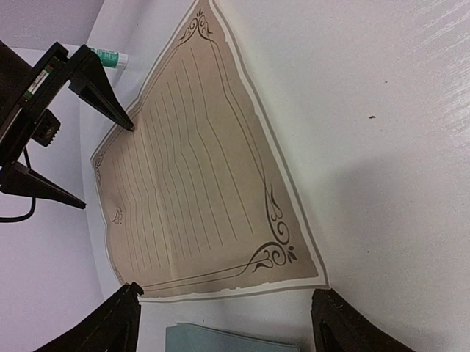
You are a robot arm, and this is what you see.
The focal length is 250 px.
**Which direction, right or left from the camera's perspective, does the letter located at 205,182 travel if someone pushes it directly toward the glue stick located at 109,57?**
Left.

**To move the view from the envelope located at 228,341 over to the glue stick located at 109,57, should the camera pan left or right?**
Left.

